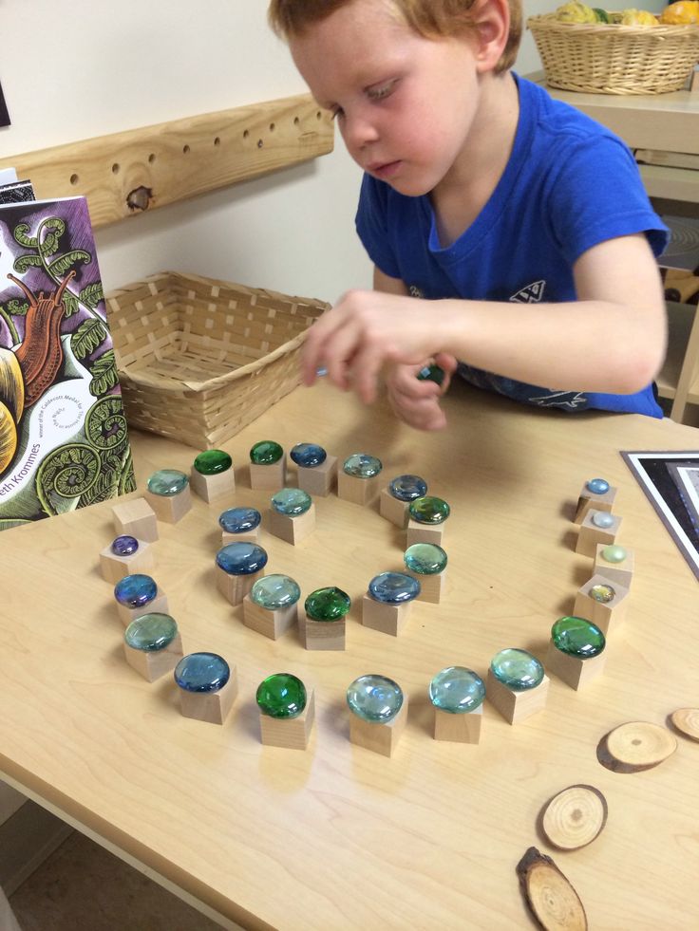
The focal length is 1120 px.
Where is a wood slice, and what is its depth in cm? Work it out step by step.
Position in the image: (635, 747)
Opposite edges: (597, 754), (676, 738)
Size in pixels = √((676 - 597)² + (754 - 738)²) = 81 px
Real size ≈ 5.1 cm
Depth = focal length · real size / size in pixels = 1120 · 5.1 / 81 = 70.5 cm
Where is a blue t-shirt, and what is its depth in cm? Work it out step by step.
Position in the image: (524, 232)
Opposite edges: (416, 295), (632, 161)
Size in pixels = √((632 - 416)² + (295 - 161)²) = 254 px
Real size ≈ 22.8 cm
Depth = focal length · real size / size in pixels = 1120 · 22.8 / 254 = 100.5 cm
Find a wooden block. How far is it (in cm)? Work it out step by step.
Position in the image: (601, 608)
Opposite edges: (577, 592), (625, 615)
Size in pixels = √((625 - 577)² + (615 - 592)²) = 53 px
Real size ≈ 3.7 cm
Depth = focal length · real size / size in pixels = 1120 · 3.7 / 53 = 78.2 cm
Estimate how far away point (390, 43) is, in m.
0.813
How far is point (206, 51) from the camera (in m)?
1.158
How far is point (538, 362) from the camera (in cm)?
81.1
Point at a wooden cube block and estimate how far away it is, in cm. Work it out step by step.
Position in the image: (516, 699)
Opposite edges: (485, 695), (545, 702)
Size in pixels = √((545 - 485)² + (702 - 695)²) = 60 px
Real size ≈ 3.9 cm
Depth = focal length · real size / size in pixels = 1120 · 3.9 / 60 = 72.8 cm
